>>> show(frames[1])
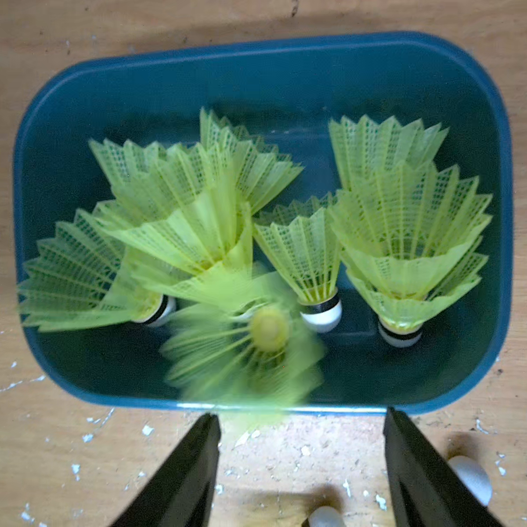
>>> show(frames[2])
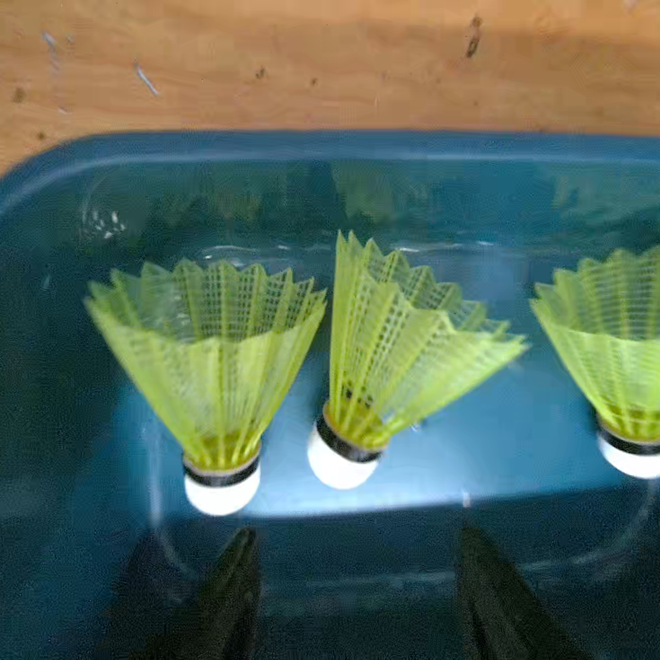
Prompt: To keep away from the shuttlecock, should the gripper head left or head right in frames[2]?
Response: left

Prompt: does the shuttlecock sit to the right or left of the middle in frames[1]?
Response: right

